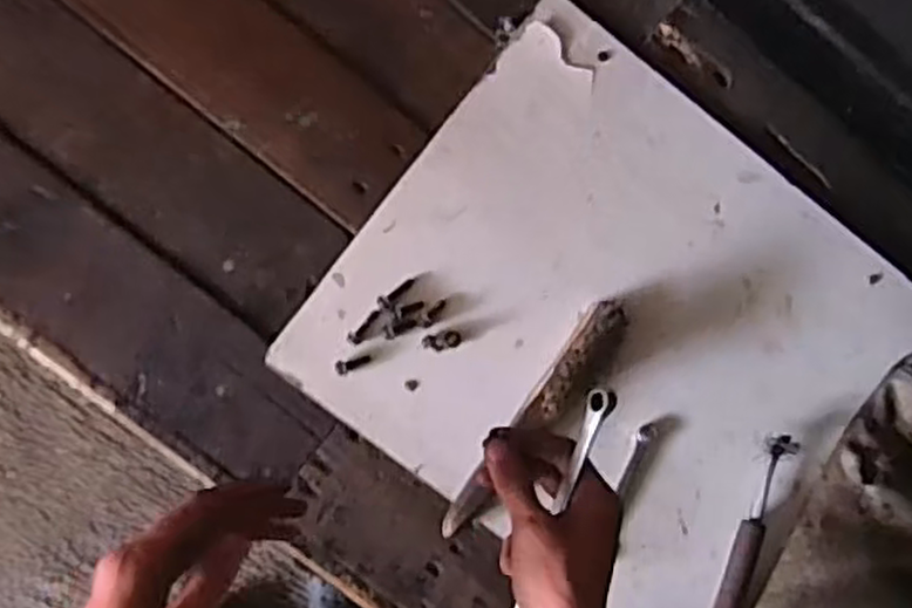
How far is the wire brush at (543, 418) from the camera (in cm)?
64.2
